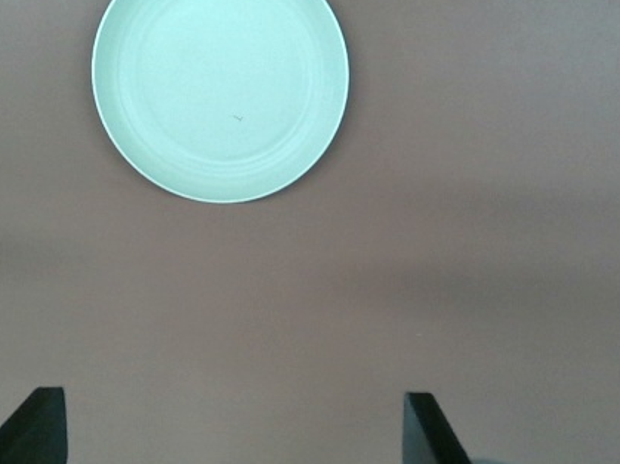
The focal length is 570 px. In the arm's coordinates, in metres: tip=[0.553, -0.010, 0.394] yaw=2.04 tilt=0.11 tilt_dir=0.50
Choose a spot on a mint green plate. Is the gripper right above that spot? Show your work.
Mint green plate: pixel (222, 65)
Spot straight below the gripper: (259, 167)
Offset right in the picture: about -0.032 m
Offset up in the picture: about 0.095 m
Picture right, in the arm's axes = (cos(yaw), sin(yaw)) = (cos(2.04), sin(2.04)) = (-0.452, 0.892)
Picture up, in the arm's axes = (-sin(yaw), cos(yaw)) = (-0.892, -0.452)
Move = offset right * picture right + offset up * picture up = -0.032 * (-0.452, 0.892) + 0.095 * (-0.892, -0.452) = (-0.070, -0.071) m
Target = tip + move = (0.553, -0.010) + (-0.070, -0.071) = (0.483, -0.081) m
Length of the move = sqrt((-0.070)^2 + (-0.071)^2) = 0.100 m
Lined up (within 0.02 m)? 0.100 >= 0.02, so no
